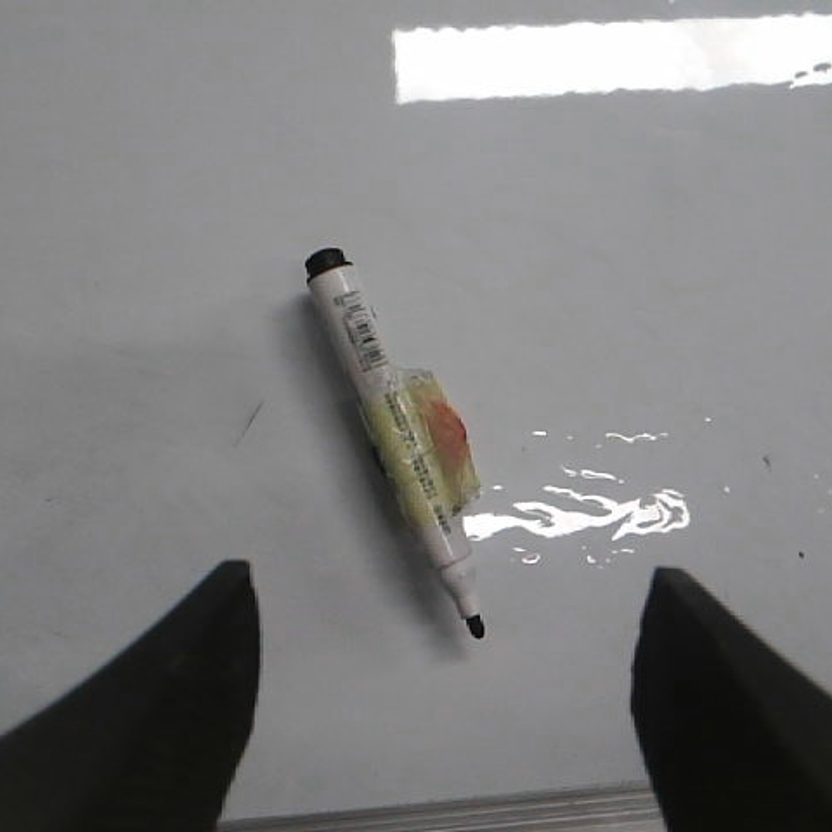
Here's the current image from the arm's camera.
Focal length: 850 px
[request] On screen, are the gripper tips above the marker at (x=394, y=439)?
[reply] no
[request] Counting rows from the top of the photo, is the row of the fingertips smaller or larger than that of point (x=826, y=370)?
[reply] larger
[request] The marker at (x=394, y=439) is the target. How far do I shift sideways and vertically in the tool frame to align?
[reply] left by 1.6 centimeters, down by 3.7 centimeters
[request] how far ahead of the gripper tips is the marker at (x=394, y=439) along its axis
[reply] 14.3 centimeters
